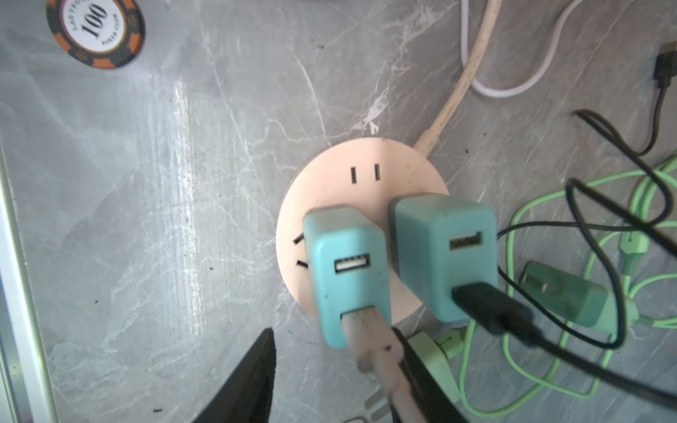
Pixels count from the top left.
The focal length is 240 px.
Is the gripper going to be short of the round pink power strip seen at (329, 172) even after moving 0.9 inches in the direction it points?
yes
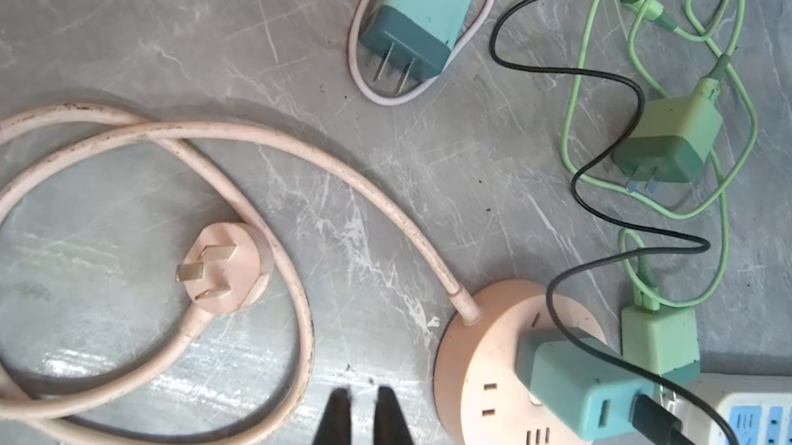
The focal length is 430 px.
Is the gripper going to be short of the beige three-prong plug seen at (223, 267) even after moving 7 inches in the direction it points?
no
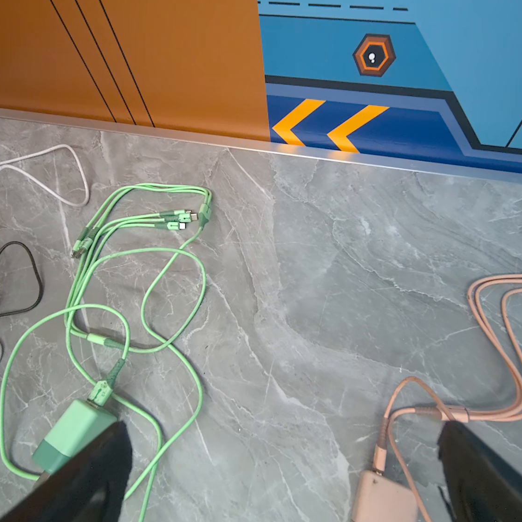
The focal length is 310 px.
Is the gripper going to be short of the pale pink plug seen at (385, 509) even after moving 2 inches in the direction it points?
yes
